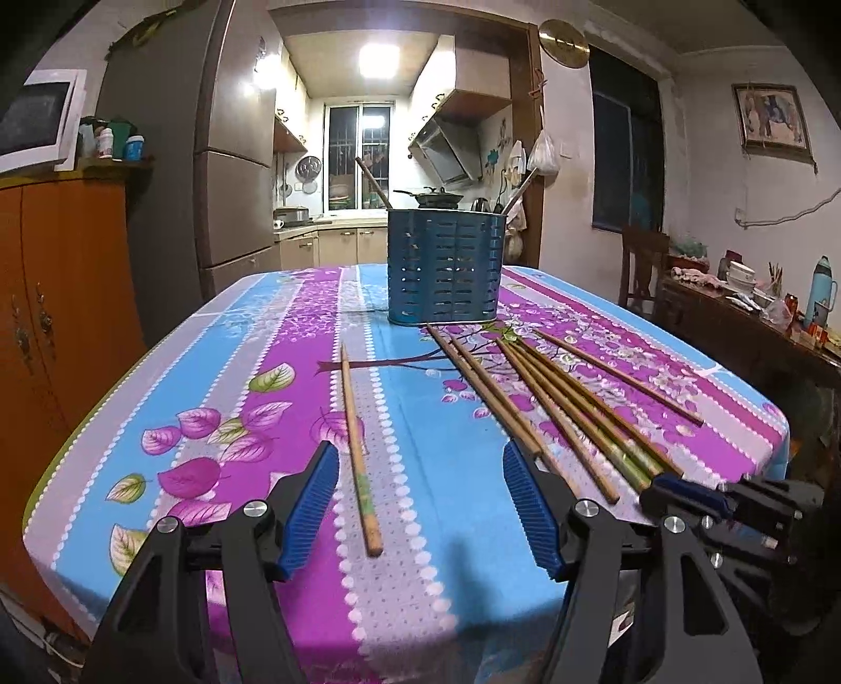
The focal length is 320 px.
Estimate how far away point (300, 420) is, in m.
0.220
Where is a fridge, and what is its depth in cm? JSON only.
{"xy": [200, 212], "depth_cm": 67.9}
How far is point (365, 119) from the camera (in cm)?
292.6
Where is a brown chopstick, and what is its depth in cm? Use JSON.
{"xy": [632, 381], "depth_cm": 27.1}
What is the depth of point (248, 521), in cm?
6.5
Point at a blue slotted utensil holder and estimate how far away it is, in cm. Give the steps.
Pixel: (445, 255)
Edge pixels: (388, 266), (501, 268)
Apparent size = √((501 − 388)² + (268 − 266)²) = 113 px
True size ≈ 14.0 cm
Depth = focal length × true size / apparent size = 320 × 14.0 / 113 = 39.6 cm
